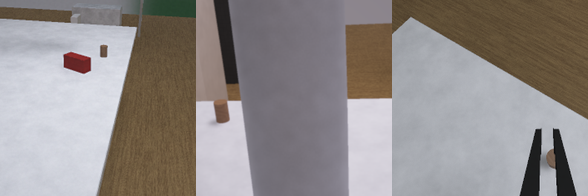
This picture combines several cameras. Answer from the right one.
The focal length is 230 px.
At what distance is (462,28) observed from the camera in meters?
1.541

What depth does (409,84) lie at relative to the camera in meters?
0.609

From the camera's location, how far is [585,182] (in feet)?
1.373

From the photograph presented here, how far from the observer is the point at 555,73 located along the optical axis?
1250 millimetres

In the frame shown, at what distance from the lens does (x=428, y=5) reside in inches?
66.82

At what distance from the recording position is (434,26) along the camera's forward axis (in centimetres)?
160.6
